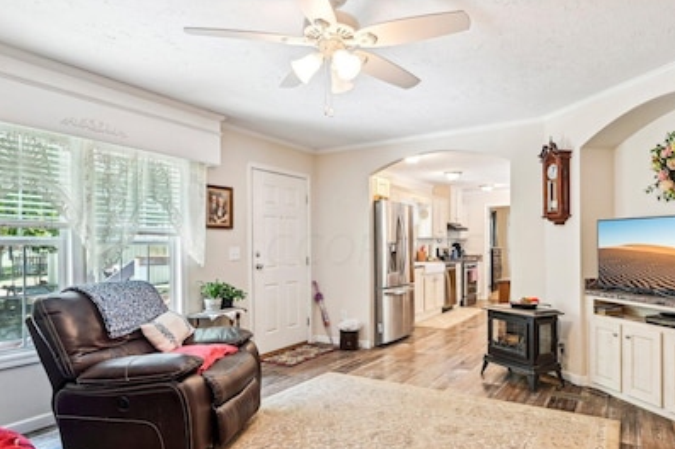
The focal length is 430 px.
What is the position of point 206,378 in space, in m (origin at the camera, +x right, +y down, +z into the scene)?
(-0.73, 0.88, 2.49)

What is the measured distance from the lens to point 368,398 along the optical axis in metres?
3.35

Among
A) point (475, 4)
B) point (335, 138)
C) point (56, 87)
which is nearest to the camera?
point (475, 4)

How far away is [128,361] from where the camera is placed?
2452 millimetres

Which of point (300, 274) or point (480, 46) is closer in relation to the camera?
point (480, 46)

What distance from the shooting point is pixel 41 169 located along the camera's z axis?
10.2 feet

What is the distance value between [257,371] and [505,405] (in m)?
1.84

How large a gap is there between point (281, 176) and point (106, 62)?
7.63 feet

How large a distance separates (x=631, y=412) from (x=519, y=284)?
4.82 ft

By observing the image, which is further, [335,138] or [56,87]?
[335,138]

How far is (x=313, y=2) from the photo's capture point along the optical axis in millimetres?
1813

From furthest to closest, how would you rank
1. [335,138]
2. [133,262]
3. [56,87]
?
[335,138], [133,262], [56,87]

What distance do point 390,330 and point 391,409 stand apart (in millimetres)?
2124

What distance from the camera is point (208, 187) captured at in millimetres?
4324

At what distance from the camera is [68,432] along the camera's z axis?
2477mm

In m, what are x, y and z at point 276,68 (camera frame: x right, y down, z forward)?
(-0.39, -1.04, 3.07)

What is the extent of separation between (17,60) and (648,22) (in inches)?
147

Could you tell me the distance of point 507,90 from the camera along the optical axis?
3.36m

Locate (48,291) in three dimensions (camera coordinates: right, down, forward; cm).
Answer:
(-203, 49, 326)

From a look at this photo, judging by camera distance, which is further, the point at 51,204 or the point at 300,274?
the point at 300,274

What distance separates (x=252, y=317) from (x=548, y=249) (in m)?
3.08

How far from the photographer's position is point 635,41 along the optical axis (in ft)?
8.26

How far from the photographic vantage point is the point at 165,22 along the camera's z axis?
2510 mm
